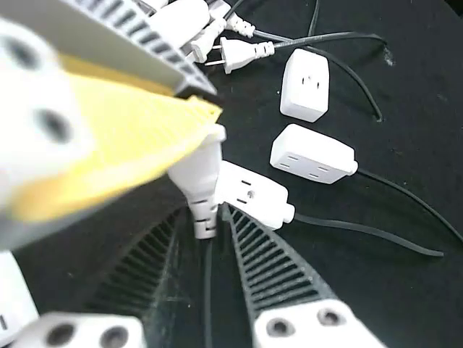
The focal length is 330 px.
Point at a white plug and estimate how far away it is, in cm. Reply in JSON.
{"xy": [304, 152], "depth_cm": 20.6}
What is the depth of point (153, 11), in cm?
22.7
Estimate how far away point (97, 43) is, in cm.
7.3
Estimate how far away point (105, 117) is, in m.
0.06
